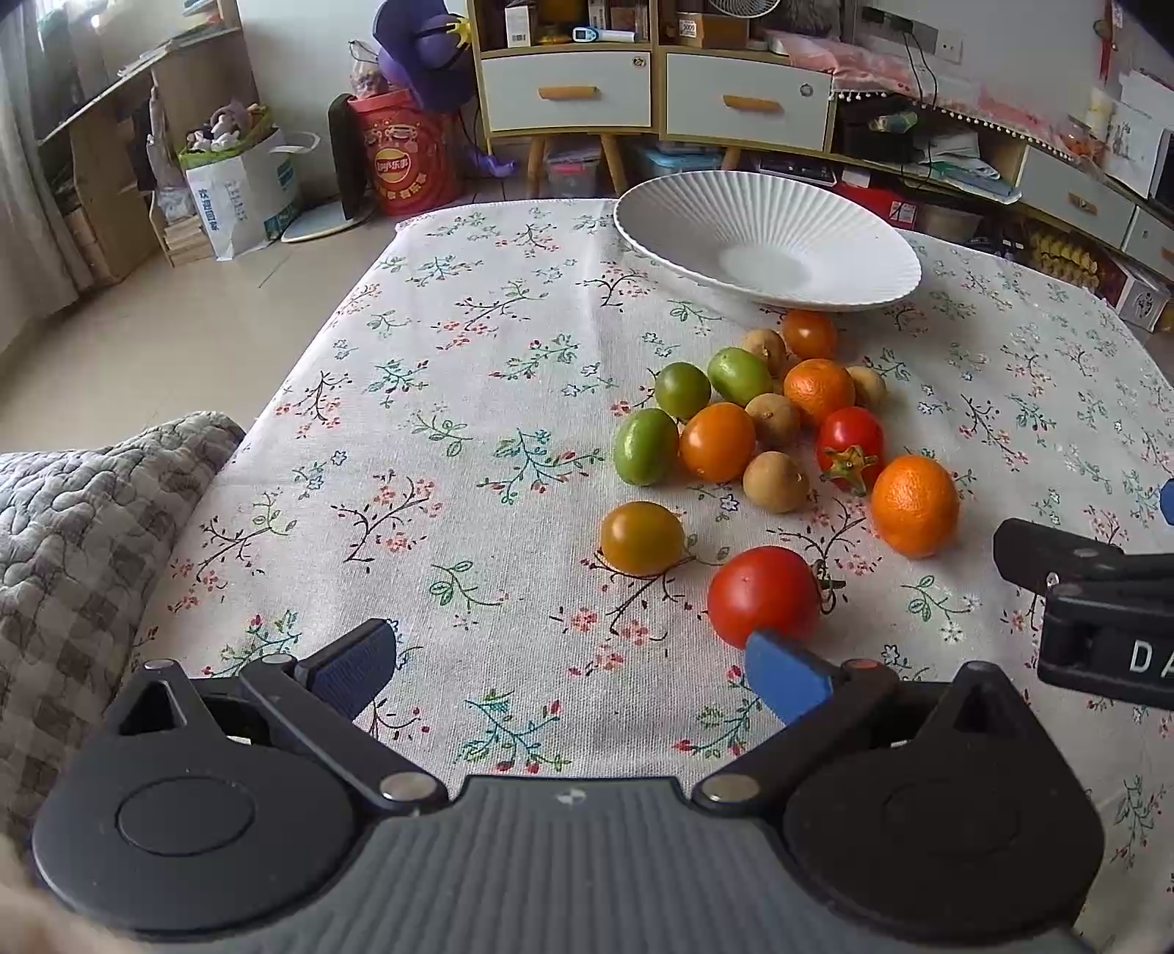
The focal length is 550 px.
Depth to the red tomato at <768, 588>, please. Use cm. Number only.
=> 16.3
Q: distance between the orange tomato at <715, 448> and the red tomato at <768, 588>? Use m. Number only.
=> 0.070
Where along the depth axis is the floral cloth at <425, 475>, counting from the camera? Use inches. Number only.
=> 9.4
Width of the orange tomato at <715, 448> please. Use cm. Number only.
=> 3.0
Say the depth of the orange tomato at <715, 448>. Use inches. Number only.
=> 8.4
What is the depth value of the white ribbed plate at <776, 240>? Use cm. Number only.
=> 33.9
